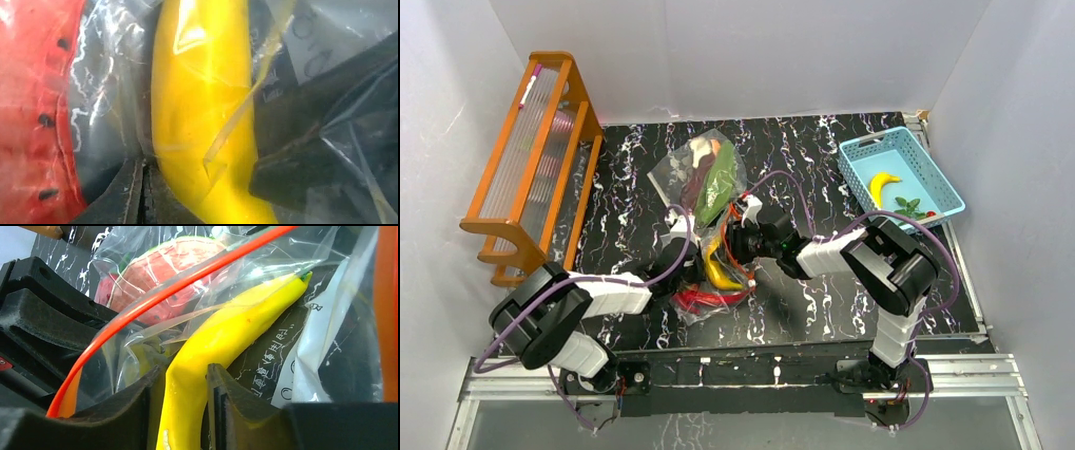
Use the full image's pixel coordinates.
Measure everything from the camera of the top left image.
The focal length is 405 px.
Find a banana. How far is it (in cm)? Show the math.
Location: (206, 80)
Endpoints: (151, 100), (252, 84)
Size in the image = sqrt((252 - 151)^2 + (100 - 84)^2) = 102 px
True size: about 3.4 cm
Depth = focal length * true size / size in the image = 405 * 3.4 / 102 = 13.5 cm
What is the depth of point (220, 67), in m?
0.127
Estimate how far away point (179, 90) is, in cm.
12.6
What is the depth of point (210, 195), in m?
0.120
